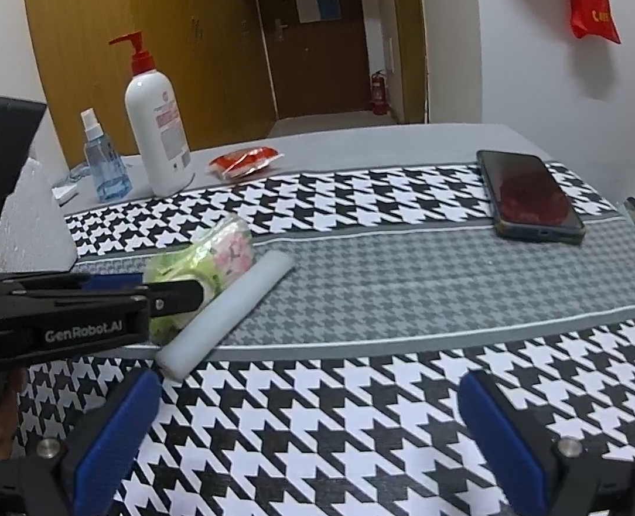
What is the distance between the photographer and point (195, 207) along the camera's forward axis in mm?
353

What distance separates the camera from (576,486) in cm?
4.8

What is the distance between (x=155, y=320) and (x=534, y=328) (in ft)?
0.71

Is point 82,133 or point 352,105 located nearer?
point 82,133

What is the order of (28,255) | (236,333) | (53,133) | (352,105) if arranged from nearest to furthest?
(236,333)
(28,255)
(53,133)
(352,105)

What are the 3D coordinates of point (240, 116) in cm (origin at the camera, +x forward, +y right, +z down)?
(248.0, -56.5, -105.4)

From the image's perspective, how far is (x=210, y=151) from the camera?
0.51m

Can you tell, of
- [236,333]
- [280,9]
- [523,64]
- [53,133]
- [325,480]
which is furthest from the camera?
[280,9]

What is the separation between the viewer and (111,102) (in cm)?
126.7

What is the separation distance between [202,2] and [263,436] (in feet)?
7.78

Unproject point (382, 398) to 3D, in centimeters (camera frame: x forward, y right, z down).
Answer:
(15.6, 3.0, 6.5)

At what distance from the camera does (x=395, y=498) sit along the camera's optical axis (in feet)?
0.38

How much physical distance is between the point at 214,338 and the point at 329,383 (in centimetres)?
7.0

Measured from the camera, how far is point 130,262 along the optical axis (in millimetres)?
285

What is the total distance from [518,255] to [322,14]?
149.22 inches

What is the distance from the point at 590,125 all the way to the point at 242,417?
1614mm

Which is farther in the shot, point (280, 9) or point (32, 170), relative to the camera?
point (280, 9)

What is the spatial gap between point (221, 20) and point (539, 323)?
8.632 feet

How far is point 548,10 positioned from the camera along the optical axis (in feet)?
2.82

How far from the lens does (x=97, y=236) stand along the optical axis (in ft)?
1.12

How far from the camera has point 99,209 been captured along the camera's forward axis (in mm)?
408

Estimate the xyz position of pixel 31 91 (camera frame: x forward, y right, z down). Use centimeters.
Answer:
(112.3, -130.1, -78.3)

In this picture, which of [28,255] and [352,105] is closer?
[28,255]
